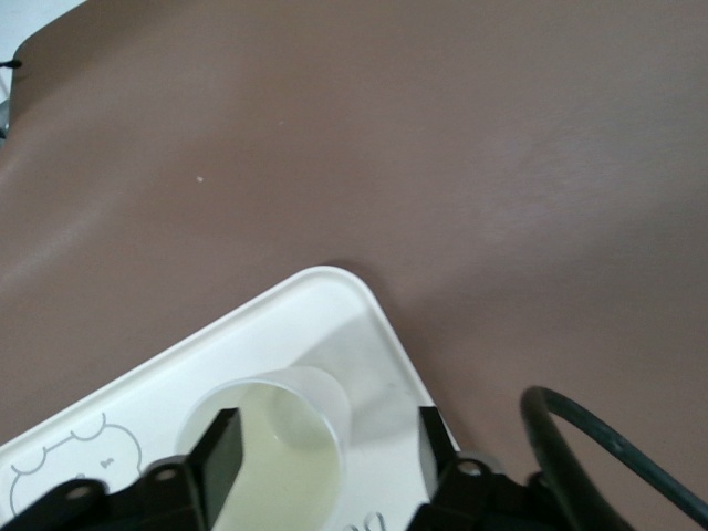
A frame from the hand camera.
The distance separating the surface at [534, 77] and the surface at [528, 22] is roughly 1.3 in.
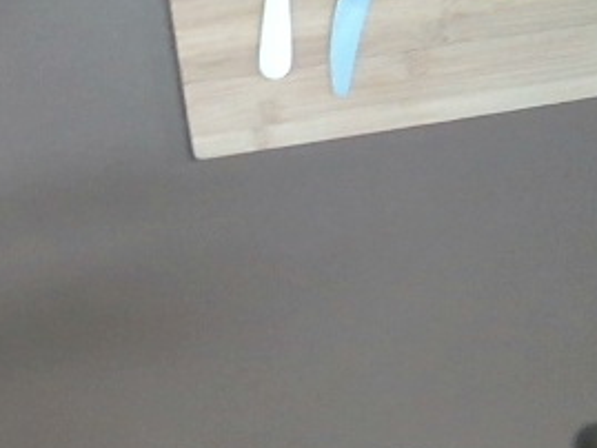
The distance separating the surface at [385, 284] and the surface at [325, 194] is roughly 3.3 in.
